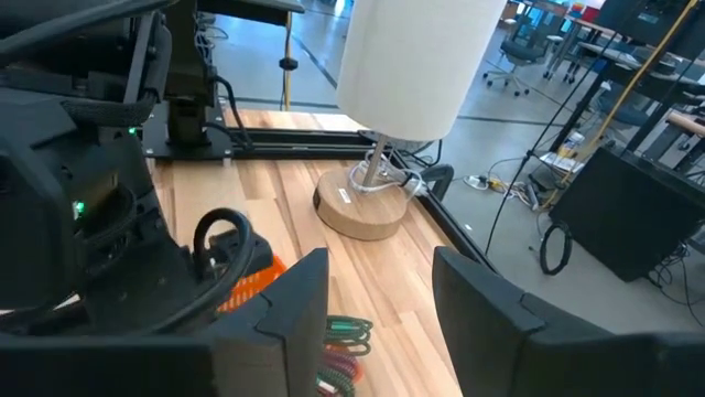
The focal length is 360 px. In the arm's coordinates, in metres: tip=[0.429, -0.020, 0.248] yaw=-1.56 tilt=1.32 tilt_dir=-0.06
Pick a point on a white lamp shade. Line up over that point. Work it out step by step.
White lamp shade: at (416, 43)
Where the gripper would land: below the picture
Error right in the picture ≈ 0.054 m
Error up in the picture ≈ 0.300 m
Picture right, in the arm's axes = (cos(yaw), sin(yaw)) = (cos(-1.56), sin(-1.56)) = (0.011, -1.000)
Picture up, in the arm's axes = (-sin(yaw), cos(yaw)) = (1.000, 0.011)
Move = error right × picture right + error up × picture up = 0.054 × (0.011, -1.000) + 0.300 × (1.000, 0.011) = (0.301, -0.051) m
Goal = tip + move = (0.429, -0.020) + (0.301, -0.051) = (0.730, -0.071) m
Distance to move = √(0.301² + (-0.051)²) = 0.305 m
Lined up before the move (within 0.02 m)? 0.305 ≥ 0.02, so no
